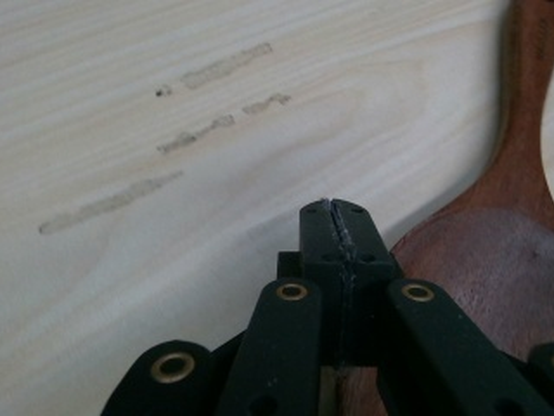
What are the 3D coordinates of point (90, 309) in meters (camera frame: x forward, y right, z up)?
(0.114, -0.055, -0.030)

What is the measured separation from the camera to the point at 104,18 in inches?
6.38

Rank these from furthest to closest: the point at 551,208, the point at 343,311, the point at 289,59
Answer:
the point at 289,59 → the point at 551,208 → the point at 343,311

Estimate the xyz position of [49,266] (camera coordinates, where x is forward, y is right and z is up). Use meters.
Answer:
(0.120, -0.070, -0.018)

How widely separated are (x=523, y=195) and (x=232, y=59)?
0.116m

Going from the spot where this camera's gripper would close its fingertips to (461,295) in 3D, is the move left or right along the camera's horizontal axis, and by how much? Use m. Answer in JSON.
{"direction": "right", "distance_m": 0.031}

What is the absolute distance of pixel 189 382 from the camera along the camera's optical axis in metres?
0.054

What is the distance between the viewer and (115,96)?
0.478ft

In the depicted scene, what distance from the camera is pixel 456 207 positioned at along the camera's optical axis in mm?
105

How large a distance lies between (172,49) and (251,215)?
0.265 ft

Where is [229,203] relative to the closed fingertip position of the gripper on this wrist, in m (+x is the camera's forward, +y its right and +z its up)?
(0.015, -0.032, 0.009)

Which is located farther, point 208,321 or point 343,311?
point 208,321

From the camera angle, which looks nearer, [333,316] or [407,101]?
[333,316]

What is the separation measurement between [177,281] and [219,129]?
0.057 meters

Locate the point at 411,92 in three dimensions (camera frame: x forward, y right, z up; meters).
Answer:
(0.145, 0.053, 0.045)

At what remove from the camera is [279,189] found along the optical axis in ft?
0.423

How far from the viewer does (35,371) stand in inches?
4.25

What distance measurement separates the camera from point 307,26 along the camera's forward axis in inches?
6.28

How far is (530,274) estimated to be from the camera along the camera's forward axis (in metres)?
0.094

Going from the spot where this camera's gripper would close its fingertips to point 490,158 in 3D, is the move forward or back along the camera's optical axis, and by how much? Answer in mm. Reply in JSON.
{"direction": "forward", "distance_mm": 19}

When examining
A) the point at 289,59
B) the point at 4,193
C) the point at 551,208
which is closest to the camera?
the point at 551,208

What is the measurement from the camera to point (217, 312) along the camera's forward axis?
11.3cm

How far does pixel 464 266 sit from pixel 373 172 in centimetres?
4.7

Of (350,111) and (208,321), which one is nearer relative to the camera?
(208,321)

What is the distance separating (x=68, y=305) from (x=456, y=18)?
187mm

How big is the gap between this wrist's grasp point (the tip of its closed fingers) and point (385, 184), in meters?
0.032

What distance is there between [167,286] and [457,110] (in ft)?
0.405
